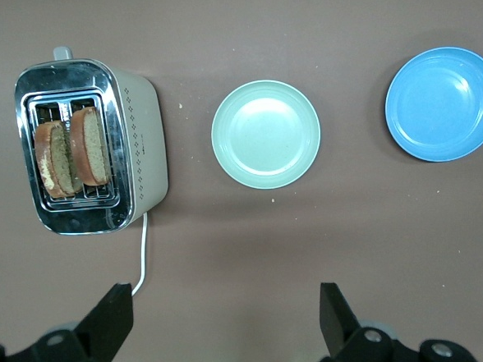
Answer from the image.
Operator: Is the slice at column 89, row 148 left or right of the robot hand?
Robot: left
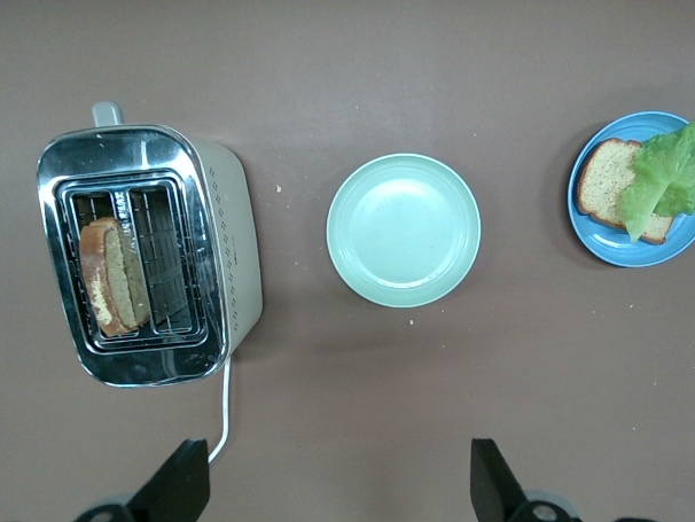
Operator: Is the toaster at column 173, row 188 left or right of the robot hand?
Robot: left
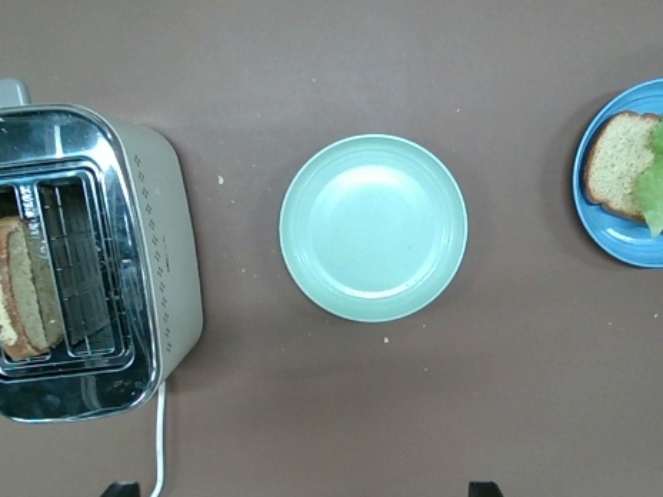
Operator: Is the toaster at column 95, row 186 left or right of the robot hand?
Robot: left
